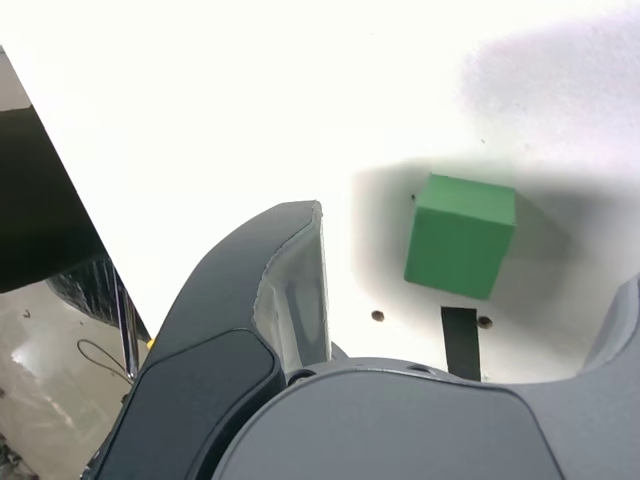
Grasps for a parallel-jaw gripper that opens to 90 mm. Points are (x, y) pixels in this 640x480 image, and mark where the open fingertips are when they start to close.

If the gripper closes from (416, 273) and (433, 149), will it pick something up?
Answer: Yes

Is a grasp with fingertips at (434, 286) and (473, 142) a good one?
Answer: Yes

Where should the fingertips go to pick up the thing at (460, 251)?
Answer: [[399, 211], [528, 238]]

